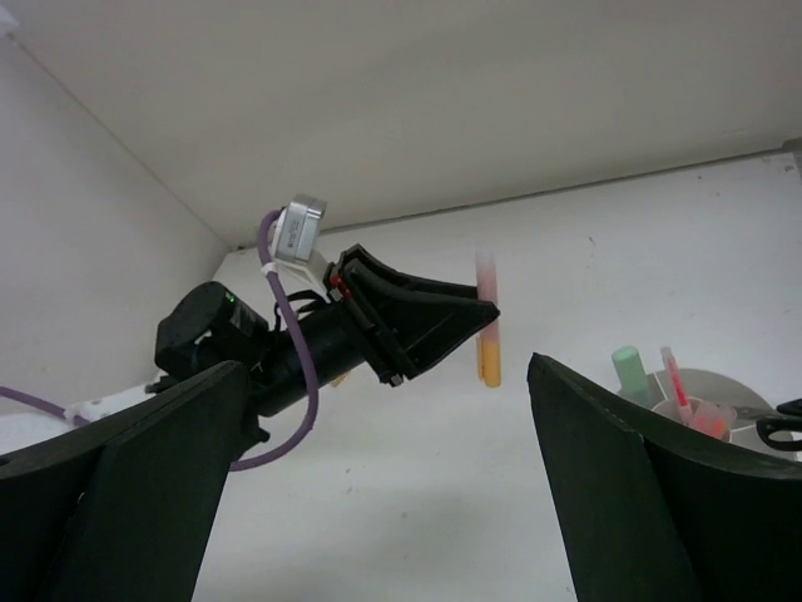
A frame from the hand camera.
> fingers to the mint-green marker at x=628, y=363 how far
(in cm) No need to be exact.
Distance is 36 cm.
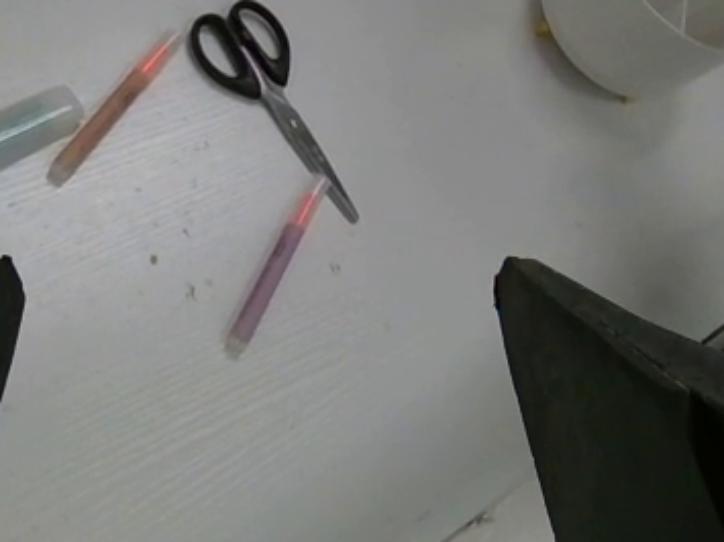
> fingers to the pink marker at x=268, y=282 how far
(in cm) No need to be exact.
Distance is 30 cm.
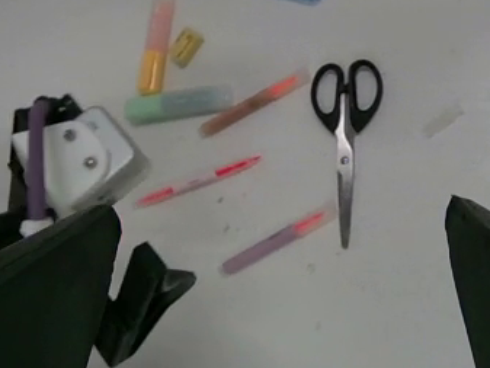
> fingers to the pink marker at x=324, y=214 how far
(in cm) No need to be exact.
Distance is 33 cm.
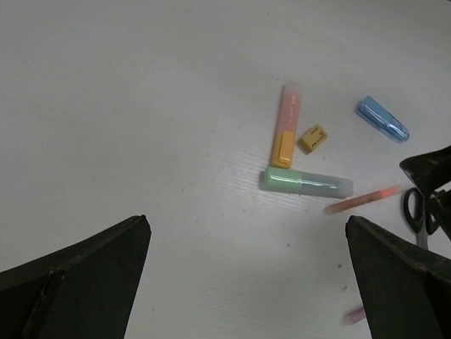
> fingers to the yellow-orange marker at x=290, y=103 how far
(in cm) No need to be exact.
Distance is 30 cm.
